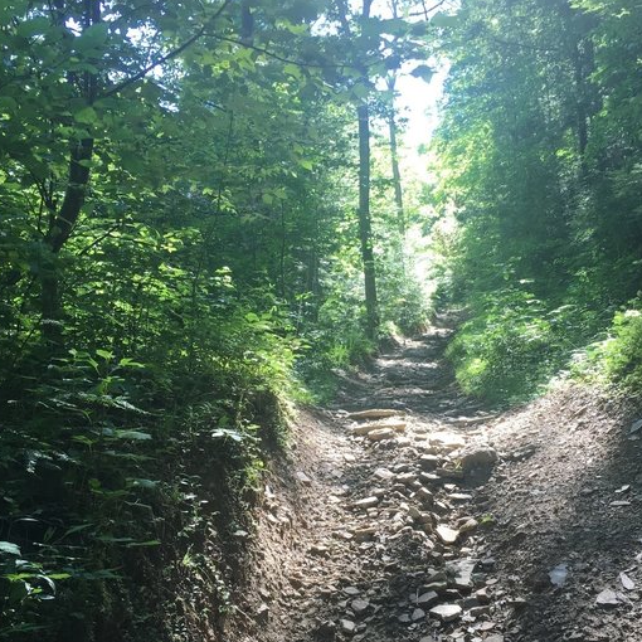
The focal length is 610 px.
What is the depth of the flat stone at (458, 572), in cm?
526.2
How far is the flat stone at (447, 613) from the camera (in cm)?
474.0
